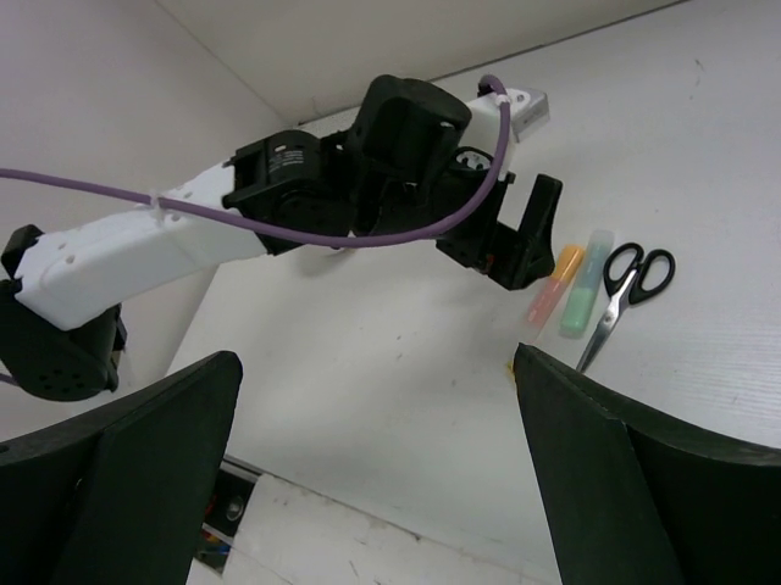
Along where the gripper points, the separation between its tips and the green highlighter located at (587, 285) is twenty-four centimetres.
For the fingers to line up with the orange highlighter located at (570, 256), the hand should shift twenty centimetres to the right.
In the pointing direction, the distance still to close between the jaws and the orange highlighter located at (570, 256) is twenty-eight centimetres.
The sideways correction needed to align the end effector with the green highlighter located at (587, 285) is twenty centimetres to the right.
